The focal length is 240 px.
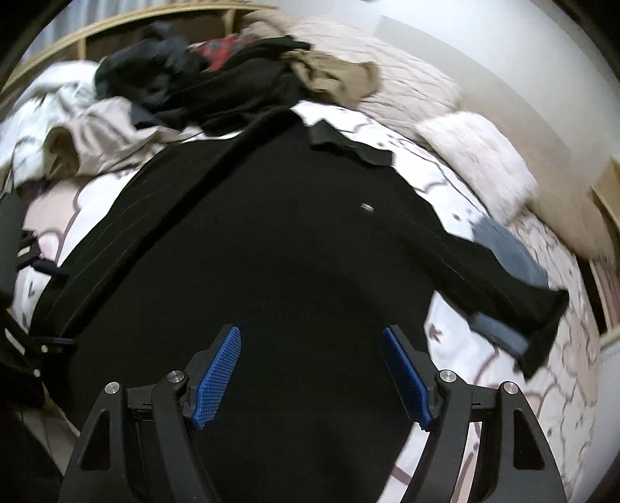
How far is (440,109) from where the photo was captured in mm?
582

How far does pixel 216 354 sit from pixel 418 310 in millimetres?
244

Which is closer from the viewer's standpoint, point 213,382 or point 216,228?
point 213,382

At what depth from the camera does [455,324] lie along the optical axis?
280 millimetres

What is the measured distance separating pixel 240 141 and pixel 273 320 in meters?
0.29

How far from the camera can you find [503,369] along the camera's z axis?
0.25 m

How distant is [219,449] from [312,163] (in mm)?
402

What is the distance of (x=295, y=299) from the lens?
238 mm

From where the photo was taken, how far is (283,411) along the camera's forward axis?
181mm

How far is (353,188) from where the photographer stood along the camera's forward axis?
35.3cm

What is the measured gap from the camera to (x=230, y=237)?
0.26m

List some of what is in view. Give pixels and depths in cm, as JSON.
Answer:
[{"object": "long sleeve", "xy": [501, 273], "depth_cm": 29.0}, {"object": "bed", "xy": [484, 348], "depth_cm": 26.7}]

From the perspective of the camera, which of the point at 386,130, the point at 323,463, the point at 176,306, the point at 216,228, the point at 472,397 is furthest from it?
the point at 386,130

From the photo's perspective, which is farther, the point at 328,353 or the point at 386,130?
the point at 386,130

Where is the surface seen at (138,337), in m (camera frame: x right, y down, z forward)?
(-0.168, 0.070, 0.178)

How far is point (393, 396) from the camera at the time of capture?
0.662ft

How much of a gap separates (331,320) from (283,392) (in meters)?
0.09

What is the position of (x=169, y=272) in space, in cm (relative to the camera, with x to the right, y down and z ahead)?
(-15.1, 0.8, 22.0)
